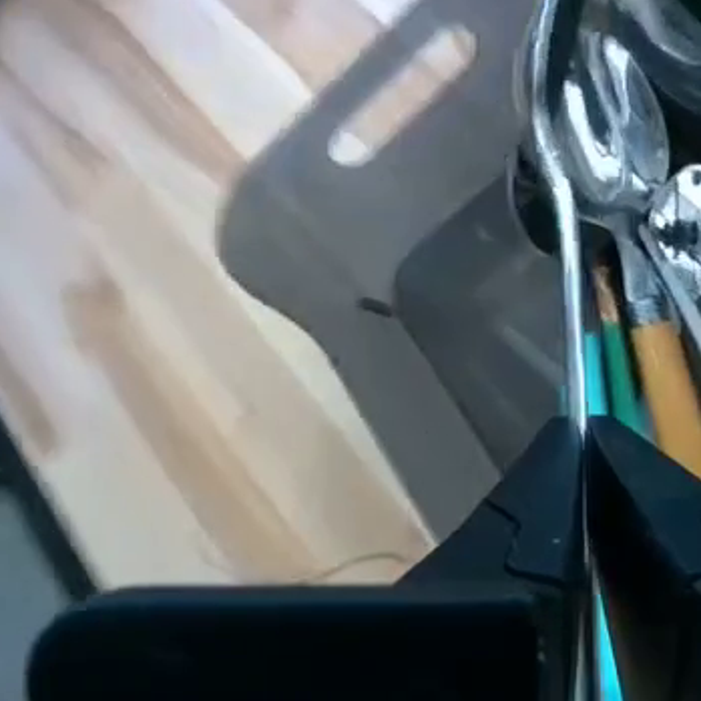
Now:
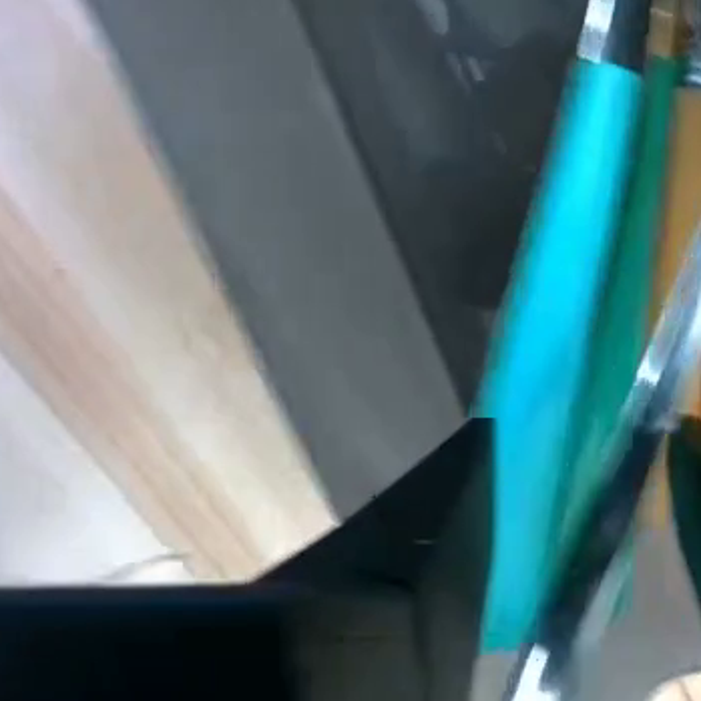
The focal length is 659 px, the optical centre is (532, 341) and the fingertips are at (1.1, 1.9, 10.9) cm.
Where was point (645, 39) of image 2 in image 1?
[597, 310]
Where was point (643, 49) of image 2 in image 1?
[597, 318]
